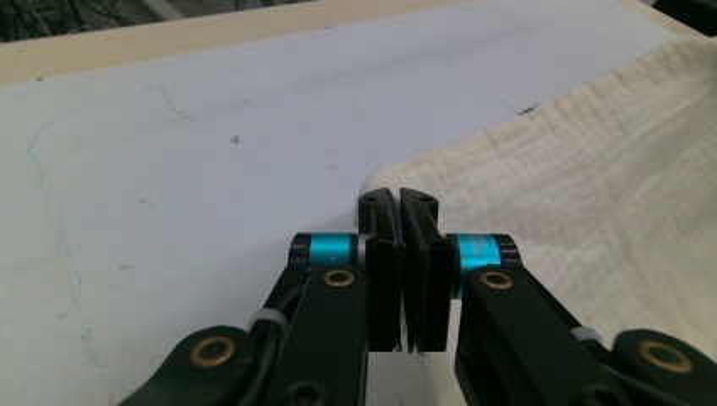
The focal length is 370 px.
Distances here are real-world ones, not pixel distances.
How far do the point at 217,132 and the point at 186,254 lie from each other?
0.081 meters

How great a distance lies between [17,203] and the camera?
0.167 m

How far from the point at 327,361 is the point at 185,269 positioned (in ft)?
0.431

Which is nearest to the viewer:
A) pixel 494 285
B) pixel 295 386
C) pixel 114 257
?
pixel 295 386

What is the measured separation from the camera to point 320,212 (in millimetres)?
192

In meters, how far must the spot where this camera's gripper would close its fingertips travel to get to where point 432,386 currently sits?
0.079

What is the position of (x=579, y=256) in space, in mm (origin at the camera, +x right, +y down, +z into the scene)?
(113, 27, 187)

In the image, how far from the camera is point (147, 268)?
0.522 ft

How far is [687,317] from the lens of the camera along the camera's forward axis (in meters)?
0.187

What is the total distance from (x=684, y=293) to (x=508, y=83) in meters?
0.190

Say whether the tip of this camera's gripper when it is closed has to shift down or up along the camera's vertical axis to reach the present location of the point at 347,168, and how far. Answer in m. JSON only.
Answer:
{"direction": "up", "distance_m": 0.028}

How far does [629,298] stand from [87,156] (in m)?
0.289

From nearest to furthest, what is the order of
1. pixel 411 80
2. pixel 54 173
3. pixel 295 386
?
pixel 295 386, pixel 54 173, pixel 411 80

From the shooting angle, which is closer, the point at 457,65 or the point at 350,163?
the point at 350,163

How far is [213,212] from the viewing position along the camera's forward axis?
0.181 meters

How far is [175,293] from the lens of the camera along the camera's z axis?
0.507 feet

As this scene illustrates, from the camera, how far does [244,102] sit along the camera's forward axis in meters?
0.234

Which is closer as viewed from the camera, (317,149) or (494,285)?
(494,285)

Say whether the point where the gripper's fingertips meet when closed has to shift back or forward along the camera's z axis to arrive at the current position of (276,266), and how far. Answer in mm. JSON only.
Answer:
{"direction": "forward", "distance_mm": 56}

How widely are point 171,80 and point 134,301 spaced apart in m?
0.150

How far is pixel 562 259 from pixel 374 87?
168 mm

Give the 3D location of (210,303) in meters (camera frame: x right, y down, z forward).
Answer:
(-0.063, 0.042, 0.154)

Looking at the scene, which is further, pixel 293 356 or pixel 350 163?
pixel 350 163

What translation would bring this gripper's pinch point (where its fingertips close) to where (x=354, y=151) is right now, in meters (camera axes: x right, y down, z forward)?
(-0.012, -0.039, 0.110)

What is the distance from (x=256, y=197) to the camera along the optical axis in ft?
0.627

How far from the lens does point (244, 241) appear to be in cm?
17.5

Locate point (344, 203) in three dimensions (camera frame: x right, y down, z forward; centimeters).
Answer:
(-0.8, 0.0, 19.8)
